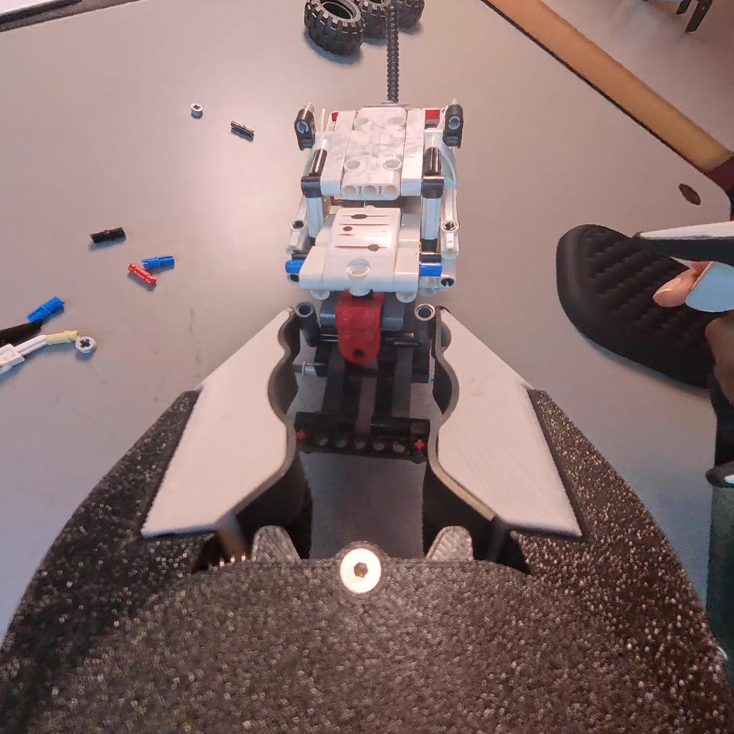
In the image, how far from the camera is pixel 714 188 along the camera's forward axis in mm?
458

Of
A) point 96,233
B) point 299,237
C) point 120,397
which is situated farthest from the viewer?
point 96,233

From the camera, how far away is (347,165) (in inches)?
5.32

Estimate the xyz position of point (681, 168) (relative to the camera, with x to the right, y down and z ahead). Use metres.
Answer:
(0.422, -0.267, 0.449)

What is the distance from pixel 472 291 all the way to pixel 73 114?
0.942 feet

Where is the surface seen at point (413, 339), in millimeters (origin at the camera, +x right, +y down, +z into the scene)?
(19, -12, 143)

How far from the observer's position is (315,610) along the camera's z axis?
1.95 inches

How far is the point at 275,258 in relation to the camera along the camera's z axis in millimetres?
221

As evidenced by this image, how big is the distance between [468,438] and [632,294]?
29.9 cm

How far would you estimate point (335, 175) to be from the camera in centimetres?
13.2

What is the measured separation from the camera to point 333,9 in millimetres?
310

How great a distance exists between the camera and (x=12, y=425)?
154 millimetres

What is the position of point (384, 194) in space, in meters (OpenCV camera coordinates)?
(0.007, -0.067, 0.132)

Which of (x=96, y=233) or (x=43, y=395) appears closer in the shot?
(x=43, y=395)

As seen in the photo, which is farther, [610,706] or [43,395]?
[43,395]

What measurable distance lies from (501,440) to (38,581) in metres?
0.09

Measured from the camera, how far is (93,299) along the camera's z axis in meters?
0.18

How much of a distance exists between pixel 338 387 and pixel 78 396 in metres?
0.12

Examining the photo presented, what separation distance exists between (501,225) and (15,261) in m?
0.33

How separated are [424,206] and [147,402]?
0.16m

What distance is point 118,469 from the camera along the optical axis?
75mm

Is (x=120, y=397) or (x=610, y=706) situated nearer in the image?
(x=610, y=706)

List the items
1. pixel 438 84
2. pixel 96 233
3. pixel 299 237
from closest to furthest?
pixel 299 237 < pixel 96 233 < pixel 438 84
